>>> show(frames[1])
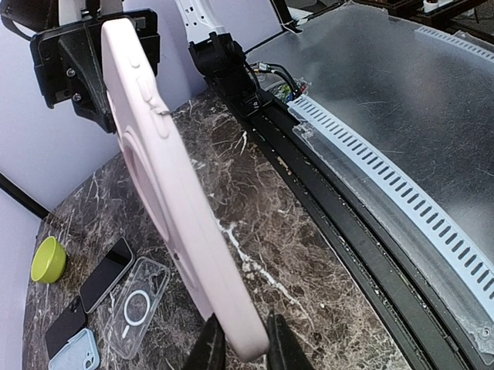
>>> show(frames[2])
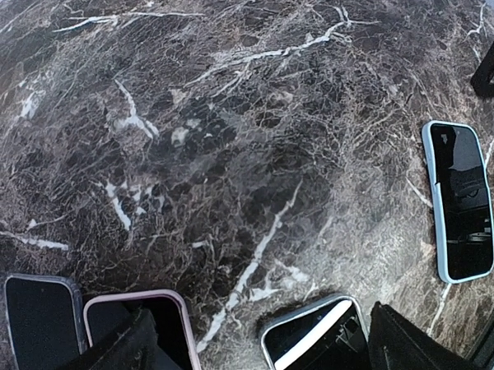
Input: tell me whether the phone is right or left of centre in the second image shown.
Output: right
